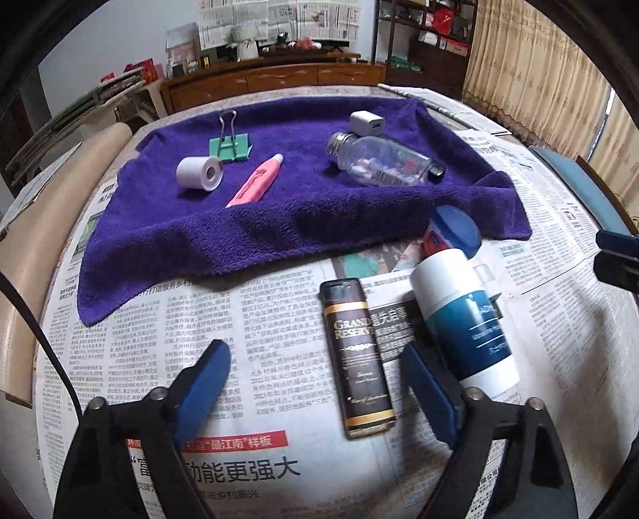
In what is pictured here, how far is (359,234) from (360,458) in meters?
0.121

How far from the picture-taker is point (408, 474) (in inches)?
3.24

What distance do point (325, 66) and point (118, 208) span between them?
2.071m

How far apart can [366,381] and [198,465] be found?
9.3 centimetres

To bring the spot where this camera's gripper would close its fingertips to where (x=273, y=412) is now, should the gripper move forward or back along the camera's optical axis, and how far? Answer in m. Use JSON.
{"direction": "back", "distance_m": 0.029}

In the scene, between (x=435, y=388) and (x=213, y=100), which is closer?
(x=435, y=388)

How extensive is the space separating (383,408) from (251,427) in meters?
0.061

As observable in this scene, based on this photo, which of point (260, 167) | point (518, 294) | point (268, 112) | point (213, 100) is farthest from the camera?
point (213, 100)

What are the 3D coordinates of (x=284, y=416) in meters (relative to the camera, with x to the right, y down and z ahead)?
(-0.015, 0.064, 0.100)

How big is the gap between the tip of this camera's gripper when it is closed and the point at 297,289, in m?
0.031

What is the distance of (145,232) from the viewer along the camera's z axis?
0.377 ft

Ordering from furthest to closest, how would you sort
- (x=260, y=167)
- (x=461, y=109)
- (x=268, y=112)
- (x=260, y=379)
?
(x=461, y=109)
(x=268, y=112)
(x=260, y=167)
(x=260, y=379)

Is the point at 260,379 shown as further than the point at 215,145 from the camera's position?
No

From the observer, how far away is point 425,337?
0.121 meters

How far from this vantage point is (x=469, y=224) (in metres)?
0.121

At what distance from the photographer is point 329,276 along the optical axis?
0.466 ft

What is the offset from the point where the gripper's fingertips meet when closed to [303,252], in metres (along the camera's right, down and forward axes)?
(-0.007, -0.049, 0.009)

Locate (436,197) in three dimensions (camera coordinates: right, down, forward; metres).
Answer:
(0.074, -0.050, 0.134)

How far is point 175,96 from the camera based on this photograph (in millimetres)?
1264

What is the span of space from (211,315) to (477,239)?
0.157 meters

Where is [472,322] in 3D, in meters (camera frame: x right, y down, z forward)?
(0.067, 0.019, 0.089)

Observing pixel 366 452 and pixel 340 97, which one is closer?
pixel 366 452

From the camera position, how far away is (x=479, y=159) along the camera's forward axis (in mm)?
173

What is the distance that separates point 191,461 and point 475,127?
21.33 inches

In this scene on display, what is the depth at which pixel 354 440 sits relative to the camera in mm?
94

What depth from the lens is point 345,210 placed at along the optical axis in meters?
0.129

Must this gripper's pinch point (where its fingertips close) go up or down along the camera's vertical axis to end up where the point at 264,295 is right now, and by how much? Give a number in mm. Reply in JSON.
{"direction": "up", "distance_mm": 25}
